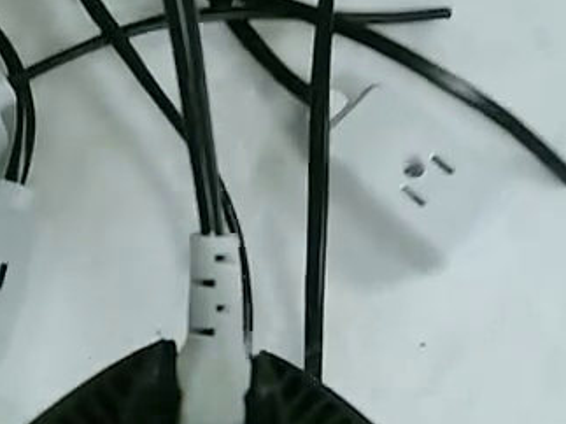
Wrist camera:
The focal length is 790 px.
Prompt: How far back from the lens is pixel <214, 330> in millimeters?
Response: 128

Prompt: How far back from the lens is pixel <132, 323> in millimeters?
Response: 213

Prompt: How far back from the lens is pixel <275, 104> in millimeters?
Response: 231

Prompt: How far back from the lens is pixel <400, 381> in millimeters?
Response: 222

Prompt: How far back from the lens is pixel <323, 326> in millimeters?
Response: 222

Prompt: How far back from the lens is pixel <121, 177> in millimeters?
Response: 220

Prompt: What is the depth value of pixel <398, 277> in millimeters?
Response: 228

